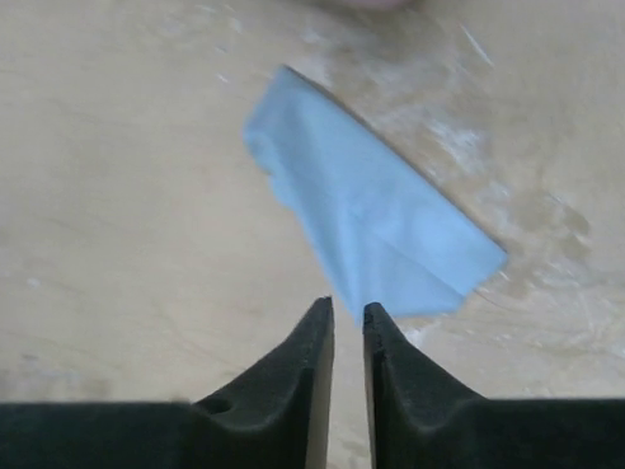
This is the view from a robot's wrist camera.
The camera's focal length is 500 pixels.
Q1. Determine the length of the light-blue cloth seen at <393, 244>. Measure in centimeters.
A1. Approx. 13.5 cm.

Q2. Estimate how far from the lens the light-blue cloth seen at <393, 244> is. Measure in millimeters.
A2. Approx. 236 mm.

